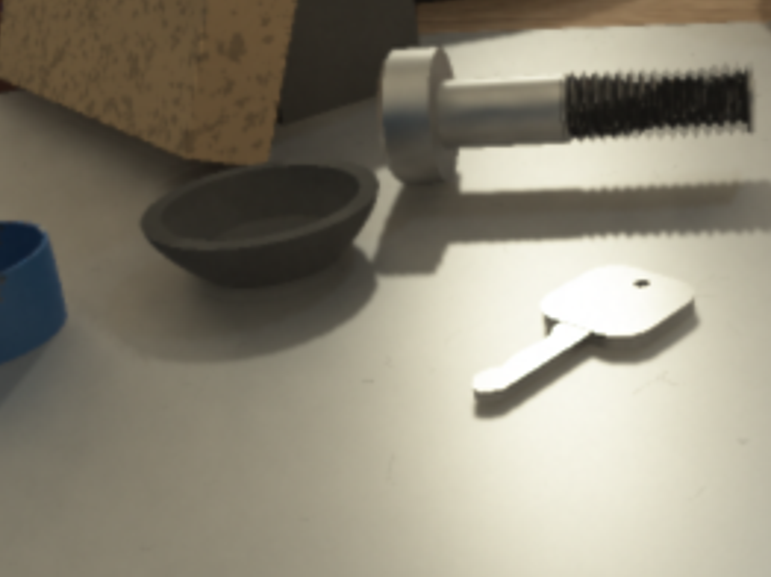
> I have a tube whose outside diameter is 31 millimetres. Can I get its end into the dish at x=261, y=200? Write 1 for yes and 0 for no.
1
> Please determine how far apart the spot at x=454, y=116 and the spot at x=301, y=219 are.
51 millimetres.
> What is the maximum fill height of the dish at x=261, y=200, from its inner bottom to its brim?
12 millimetres.
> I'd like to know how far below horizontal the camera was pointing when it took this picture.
25°.
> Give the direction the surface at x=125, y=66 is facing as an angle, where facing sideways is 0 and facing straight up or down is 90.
24°.
